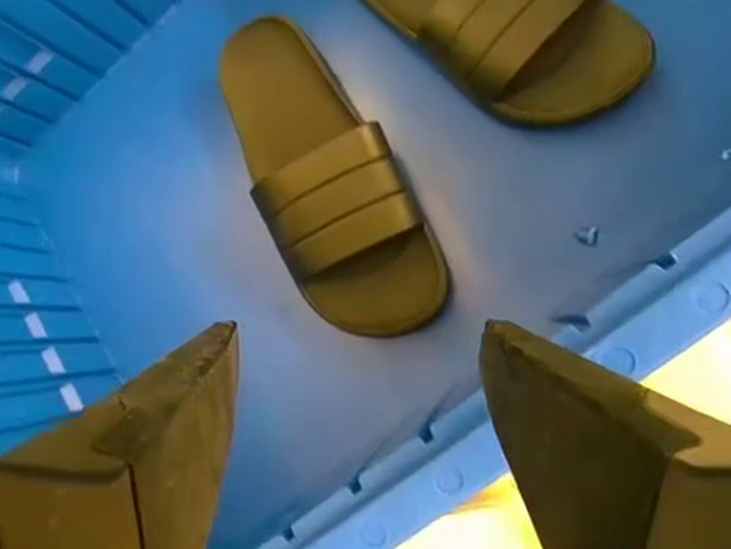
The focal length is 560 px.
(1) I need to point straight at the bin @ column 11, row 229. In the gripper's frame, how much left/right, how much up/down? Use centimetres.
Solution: left: 25.9, down: 9.1
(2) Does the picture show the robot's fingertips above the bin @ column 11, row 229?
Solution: no
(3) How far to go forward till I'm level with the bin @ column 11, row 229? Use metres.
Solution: 0.333
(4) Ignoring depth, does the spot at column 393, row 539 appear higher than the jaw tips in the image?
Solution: no
